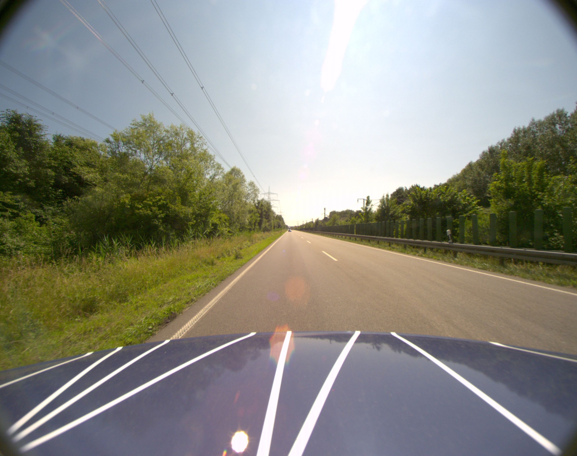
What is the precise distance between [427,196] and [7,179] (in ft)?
117

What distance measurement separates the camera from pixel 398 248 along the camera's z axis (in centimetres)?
1403

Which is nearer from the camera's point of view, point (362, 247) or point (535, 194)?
point (535, 194)

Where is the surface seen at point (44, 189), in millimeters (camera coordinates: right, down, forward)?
(-25910, -4299, 21424)

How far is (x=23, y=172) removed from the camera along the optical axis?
18.2 m

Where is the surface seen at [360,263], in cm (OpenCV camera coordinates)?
(327, 151, 934)

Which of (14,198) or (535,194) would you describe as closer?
(535,194)

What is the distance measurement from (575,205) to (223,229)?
64.8 feet

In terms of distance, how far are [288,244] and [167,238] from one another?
11.2 m

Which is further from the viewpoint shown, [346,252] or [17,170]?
[17,170]

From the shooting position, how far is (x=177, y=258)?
7782 millimetres

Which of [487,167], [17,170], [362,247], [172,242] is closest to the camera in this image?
[172,242]

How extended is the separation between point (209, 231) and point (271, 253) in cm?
623

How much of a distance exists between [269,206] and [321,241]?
135 ft

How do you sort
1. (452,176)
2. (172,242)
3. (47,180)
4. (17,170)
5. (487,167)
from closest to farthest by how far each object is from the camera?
(172,242)
(17,170)
(47,180)
(487,167)
(452,176)

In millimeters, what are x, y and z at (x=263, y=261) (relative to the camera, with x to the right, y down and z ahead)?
(-1336, 1611, 10465)

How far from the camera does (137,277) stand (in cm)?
561

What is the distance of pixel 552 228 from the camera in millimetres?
7556

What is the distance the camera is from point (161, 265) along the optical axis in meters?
7.40

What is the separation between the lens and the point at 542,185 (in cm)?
874

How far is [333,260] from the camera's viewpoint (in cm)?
1015

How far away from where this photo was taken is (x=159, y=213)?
1173 centimetres

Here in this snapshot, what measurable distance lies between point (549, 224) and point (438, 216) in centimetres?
671
